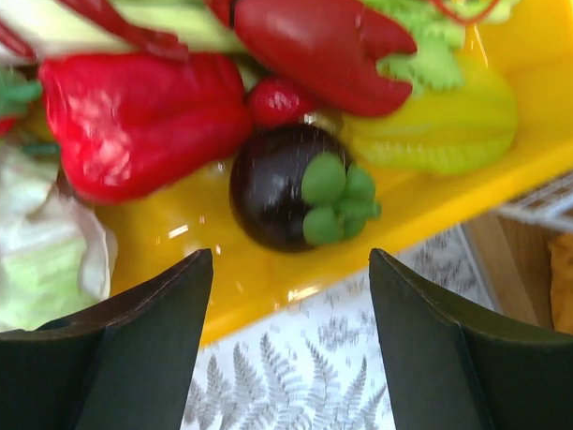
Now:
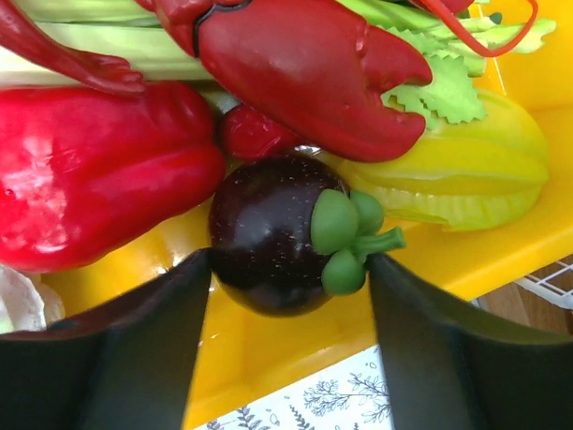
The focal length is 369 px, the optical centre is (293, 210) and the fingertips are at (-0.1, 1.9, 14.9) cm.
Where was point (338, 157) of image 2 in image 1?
[340, 119]
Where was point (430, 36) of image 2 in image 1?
[417, 15]
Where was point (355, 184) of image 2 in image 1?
[353, 144]
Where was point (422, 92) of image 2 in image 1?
[410, 62]
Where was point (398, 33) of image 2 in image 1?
[389, 14]
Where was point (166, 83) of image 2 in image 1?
[207, 54]
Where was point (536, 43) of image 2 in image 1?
[506, 15]
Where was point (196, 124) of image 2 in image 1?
[229, 88]
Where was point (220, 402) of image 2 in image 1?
[251, 308]
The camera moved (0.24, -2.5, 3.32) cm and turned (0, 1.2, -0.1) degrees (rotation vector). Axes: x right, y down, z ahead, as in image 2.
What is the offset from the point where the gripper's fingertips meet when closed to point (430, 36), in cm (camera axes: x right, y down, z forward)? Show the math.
Match in image 1: (417, 15)
Lens distortion: small
Corrected for the turn = (417, 15) rotated by (0, -1.2, 0.1) degrees = (409, 17)
Shift in x = 409 - 430 = -21 px
Pixels from centre = 409 - 293 = 116 px
Depth = (focal length · move right - pixels from centre · move ahead) / shift = (369 · 0.24 - 116 · 3.32) / (-21) = (88.56 - 385.12) / (-21) = -296.56 / (-21) = 14.1 cm
Right of the camera = (x - centre x) · depth / focal length = (430 - 293) · 14.1 / 369 = 5.2 cm
Down from the camera = (y - centre y) · depth / focal length = (36 - 210) · 14.1 / 369 = -6.6 cm
From the fingertips = (right, down, depth) - fingertips = (5.2, -6.6, 14.1) - (-0.1, 1.9, 14.9) = (5.3, -8.5, -0.8) cm
Is that point where the fingertips would close? no
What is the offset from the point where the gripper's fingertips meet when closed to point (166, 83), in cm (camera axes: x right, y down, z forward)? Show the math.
Match in image 1: (207, 54)
Lens distortion: small
Corrected for the turn = (207, 54) rotated by (0, -1.2, 0.1) degrees = (199, 53)
Shift in x = 199 - 166 = 33 px
Pixels from centre = 199 - 293 = -94 px
Depth = (focal length · move right - pixels from centre · move ahead) / shift = (369 · 0.24 - (-94) · 3.32) / 33 = (88.56 - (-312.08)) / 33 = 400.64 / 33 = 12.1 cm
Right of the camera = (x - centre x) · depth / focal length = (166 - 293) · 12.1 / 369 = -4.2 cm
Down from the camera = (y - centre y) · depth / focal length = (83 - 210) · 12.1 / 369 = -4.2 cm
From the fingertips = (right, down, depth) - fingertips = (-4.2, -4.2, 12.1) - (-0.1, 1.9, 14.9) = (-4.1, -6.1, -2.8) cm
Is that point where the fingertips would close? no
